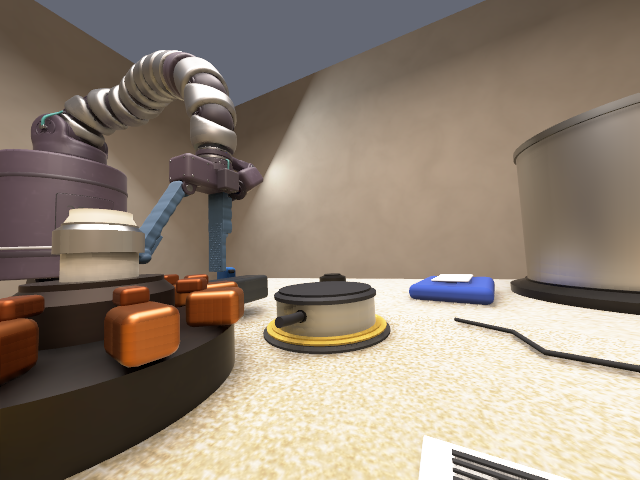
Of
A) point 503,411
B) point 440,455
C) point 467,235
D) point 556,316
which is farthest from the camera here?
point 467,235

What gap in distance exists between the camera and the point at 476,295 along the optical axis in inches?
17.71

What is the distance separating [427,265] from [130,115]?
185.7 centimetres

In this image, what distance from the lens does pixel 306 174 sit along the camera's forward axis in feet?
7.42

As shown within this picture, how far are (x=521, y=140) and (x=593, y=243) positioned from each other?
5.197 ft

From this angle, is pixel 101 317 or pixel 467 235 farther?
pixel 467 235

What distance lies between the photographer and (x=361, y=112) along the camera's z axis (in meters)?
2.04

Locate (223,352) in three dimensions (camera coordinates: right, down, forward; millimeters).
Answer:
(-90, 105, 215)

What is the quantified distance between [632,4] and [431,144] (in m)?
1.24

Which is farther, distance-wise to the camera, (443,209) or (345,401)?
(443,209)

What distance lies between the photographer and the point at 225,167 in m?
0.41

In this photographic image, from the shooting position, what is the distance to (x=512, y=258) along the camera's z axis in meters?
1.55

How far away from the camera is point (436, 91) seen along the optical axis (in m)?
1.79

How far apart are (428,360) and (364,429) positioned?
12.2cm

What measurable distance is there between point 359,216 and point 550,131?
1555 mm

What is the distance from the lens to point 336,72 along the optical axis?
7.095 feet

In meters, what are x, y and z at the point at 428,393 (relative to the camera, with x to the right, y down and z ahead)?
(0.086, 0.122, 0.183)

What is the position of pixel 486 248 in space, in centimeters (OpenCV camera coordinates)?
(116.9, 6.0, 161.3)

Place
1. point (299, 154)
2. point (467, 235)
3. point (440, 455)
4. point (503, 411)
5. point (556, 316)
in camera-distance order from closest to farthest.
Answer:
1. point (440, 455)
2. point (503, 411)
3. point (556, 316)
4. point (467, 235)
5. point (299, 154)

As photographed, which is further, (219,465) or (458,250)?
(458,250)

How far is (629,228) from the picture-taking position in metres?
0.38

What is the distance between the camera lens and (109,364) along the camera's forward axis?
14.8 cm

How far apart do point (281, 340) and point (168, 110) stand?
2.89m
